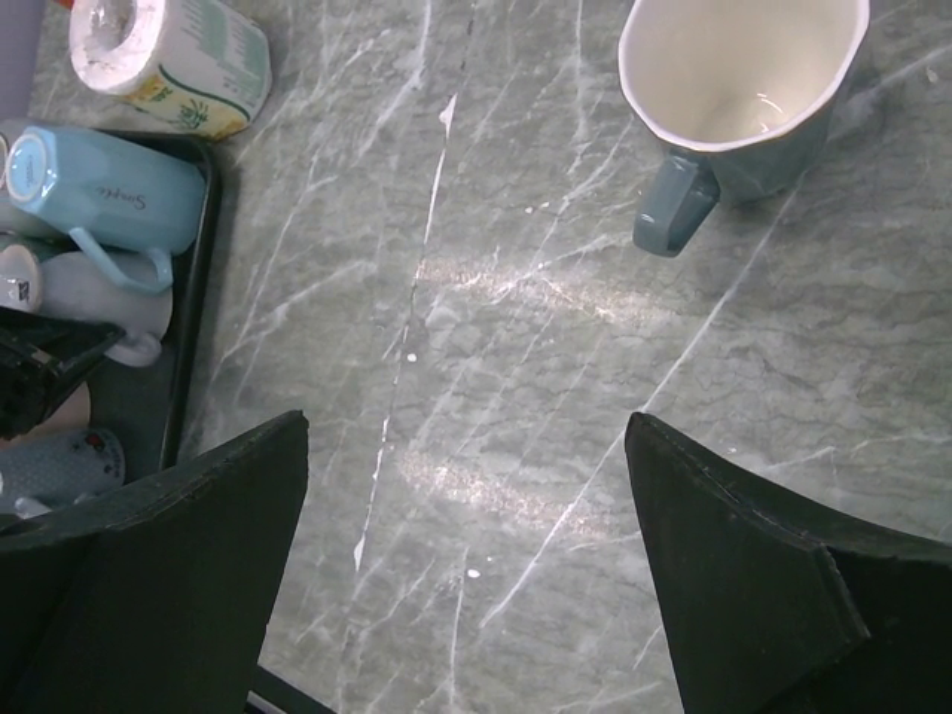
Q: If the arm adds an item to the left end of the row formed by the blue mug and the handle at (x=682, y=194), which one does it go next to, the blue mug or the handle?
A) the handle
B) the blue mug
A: B
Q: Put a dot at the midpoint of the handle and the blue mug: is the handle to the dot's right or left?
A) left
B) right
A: B
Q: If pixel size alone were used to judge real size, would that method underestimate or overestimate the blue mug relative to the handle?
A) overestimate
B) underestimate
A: B
